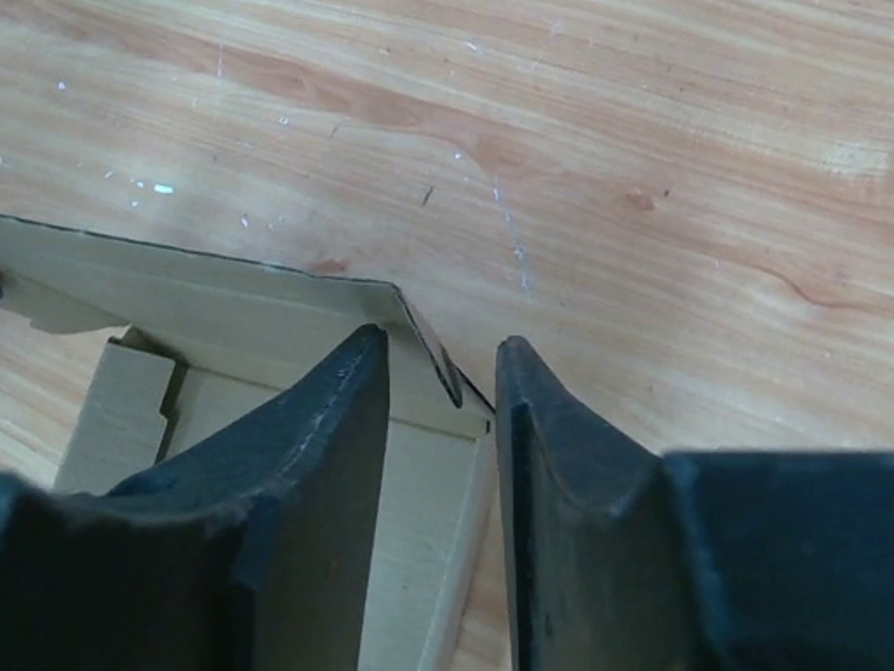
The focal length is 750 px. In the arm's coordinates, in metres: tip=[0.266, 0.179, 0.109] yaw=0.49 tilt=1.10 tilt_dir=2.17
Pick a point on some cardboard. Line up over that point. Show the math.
Cardboard: pixel (233, 320)
Going straight down, the gripper lands at: (519, 370)
Error right in the picture ≈ -0.061 m
Error up in the picture ≈ 0.010 m
Picture right, in the arm's axes = (cos(yaw), sin(yaw)) = (cos(0.49), sin(0.49)) = (0.882, 0.471)
Picture up, in the arm's axes = (-sin(yaw), cos(yaw)) = (-0.471, 0.882)
Move = error right × picture right + error up × picture up = -0.061 × (0.882, 0.471) + 0.010 × (-0.471, 0.882) = (-0.059, -0.020) m
New position = tip + move = (0.266, 0.179) + (-0.059, -0.020) = (0.207, 0.159) m
Length of the move = √((-0.059)² + (-0.020)²) = 0.062 m
Lined up before the move (within 0.02 m)? 0.062 ≥ 0.02, so no
